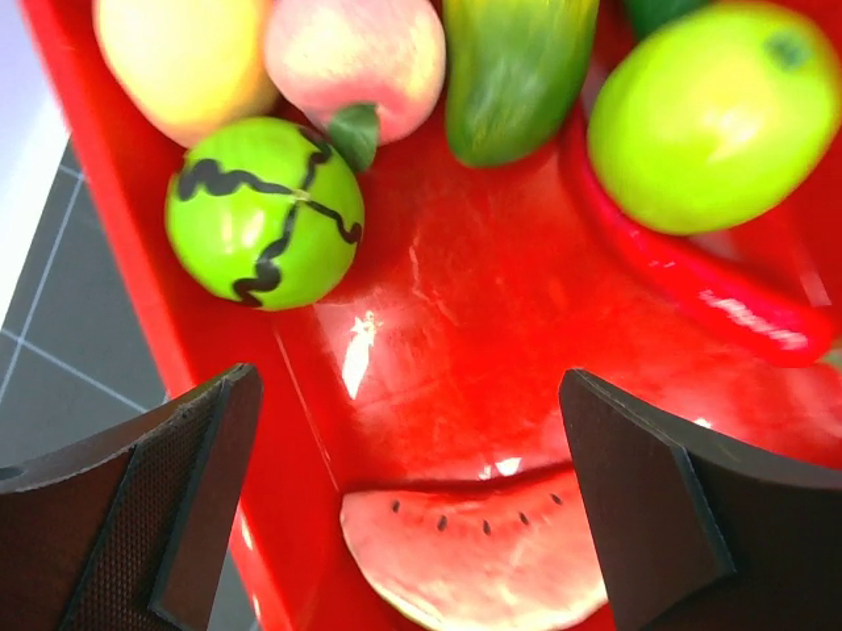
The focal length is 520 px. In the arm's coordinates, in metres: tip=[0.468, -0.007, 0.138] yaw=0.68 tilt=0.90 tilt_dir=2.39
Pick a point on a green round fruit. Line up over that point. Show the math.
Green round fruit: at (265, 203)
Where the gripper would land: (450, 355)
Offset right in the picture ≈ -0.062 m
Offset up in the picture ≈ 0.062 m
Picture right, in the arm's axes = (cos(yaw), sin(yaw)) = (cos(0.68), sin(0.68)) = (0.778, 0.629)
Picture up, in the arm's axes = (-sin(yaw), cos(yaw)) = (-0.629, 0.778)
Move = offset right × picture right + offset up × picture up = -0.062 × (0.778, 0.629) + 0.062 × (-0.629, 0.778) = (-0.087, 0.009) m
Goal = tip + move = (0.468, -0.007) + (-0.087, 0.009) = (0.381, 0.002) m
Length of the move = √((-0.087)² + 0.009²) = 0.087 m
Lined up already (within 0.02 m)? 0.087 ≥ 0.02, so no
